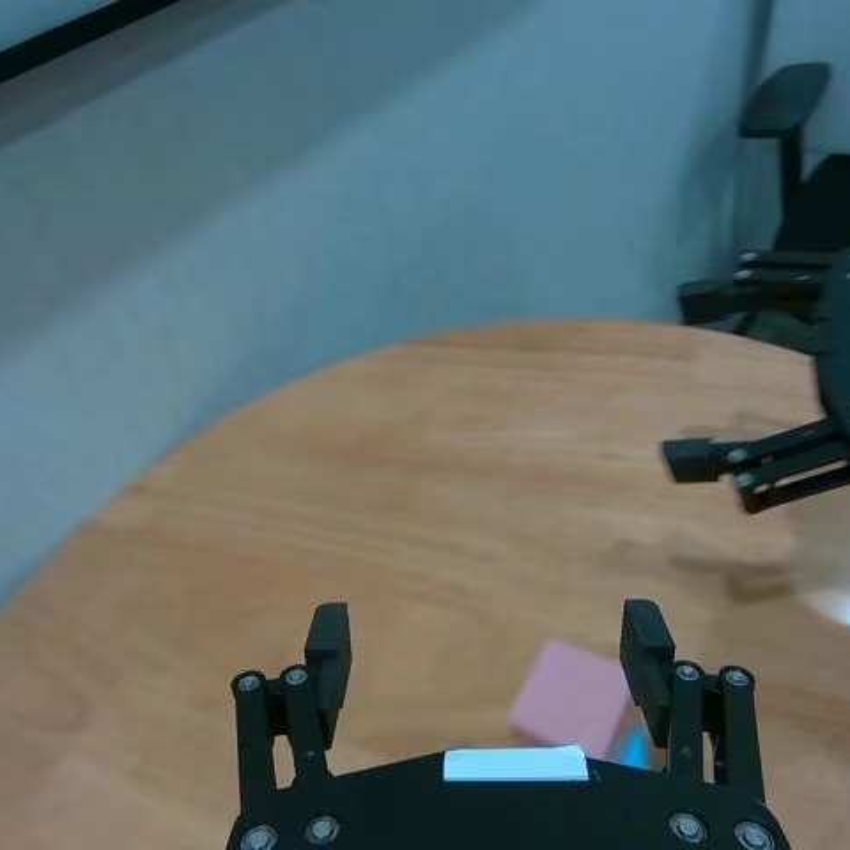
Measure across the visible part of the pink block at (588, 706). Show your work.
Real span ≈ 3.3 cm
Edge pixels: (526, 682), (632, 723)
Span in the image = √((632 − 526)² + (723 − 682)²) = 114 px
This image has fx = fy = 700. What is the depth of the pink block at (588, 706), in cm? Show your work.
Distance from the camera = focal length × real span / span in the image = 700 × 3.3 / 114 = 20.3 cm
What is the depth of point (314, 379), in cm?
50.6
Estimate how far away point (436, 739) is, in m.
0.30
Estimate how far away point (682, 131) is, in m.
1.01
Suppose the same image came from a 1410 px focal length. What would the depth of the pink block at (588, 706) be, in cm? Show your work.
Distance from the camera = focal length × real span / span in the image = 1410 × 3.3 / 114 = 40.8 cm
